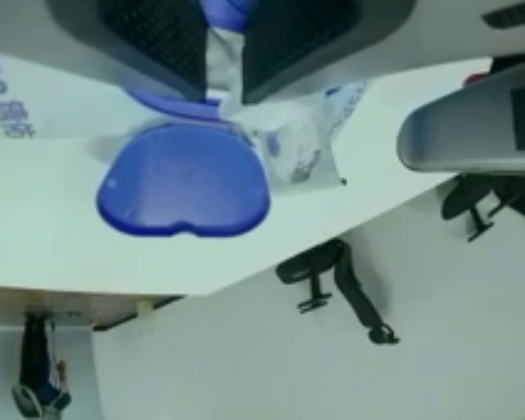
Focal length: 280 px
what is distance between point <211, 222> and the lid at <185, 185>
3.3 centimetres
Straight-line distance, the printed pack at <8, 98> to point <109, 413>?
Best guess: 515.8 centimetres.
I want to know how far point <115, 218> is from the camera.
I'd say 15.1 centimetres.
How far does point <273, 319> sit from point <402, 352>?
Looks like 117.1 centimetres.
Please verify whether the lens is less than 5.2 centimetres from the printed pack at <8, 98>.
nope
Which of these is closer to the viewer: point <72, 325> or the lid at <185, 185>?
Pretty sure it's the lid at <185, 185>.
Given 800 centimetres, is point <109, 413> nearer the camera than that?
yep
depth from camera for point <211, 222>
Roughly 18.0 centimetres.
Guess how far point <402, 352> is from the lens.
It's roughly 191.1 centimetres from the lens.
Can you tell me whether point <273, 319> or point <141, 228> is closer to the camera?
It looks like point <141, 228> is nearer.
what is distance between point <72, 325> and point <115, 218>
462.0 centimetres
